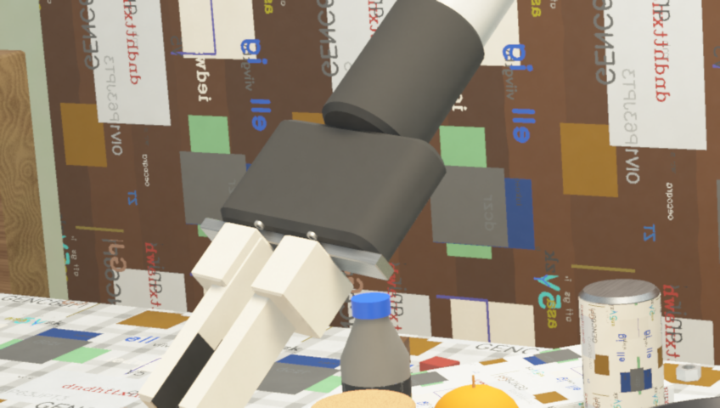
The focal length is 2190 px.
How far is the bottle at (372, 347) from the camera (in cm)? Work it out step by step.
True size ≈ 4.5 cm
Edges: (344, 349), (403, 345)
Size in pixels = √((403 − 344)² + (349 − 345)²) = 59 px
Distance = focal length × true size ÷ size in pixels = 2190 × 4.5 ÷ 59 = 167.0 cm
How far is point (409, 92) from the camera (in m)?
0.974
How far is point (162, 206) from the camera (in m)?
2.590
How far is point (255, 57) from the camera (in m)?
2.472
